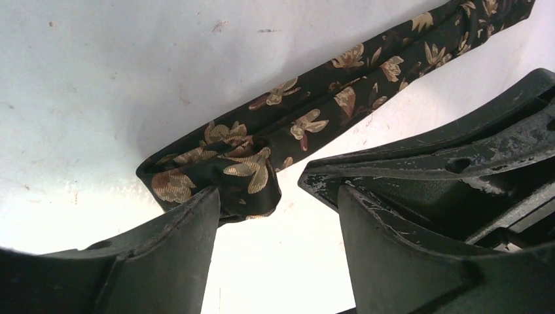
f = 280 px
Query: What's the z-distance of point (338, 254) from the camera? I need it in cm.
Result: Estimated at 31.8 centimetres.
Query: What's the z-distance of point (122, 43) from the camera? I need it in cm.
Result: Estimated at 12.9 centimetres.
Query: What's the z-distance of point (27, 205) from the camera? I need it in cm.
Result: Estimated at 12.8 centimetres.
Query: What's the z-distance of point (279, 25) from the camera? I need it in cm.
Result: Estimated at 17.5 centimetres.
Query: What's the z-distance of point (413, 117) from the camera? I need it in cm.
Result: Estimated at 31.3 centimetres.
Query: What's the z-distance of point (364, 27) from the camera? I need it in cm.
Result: Estimated at 21.9 centimetres.
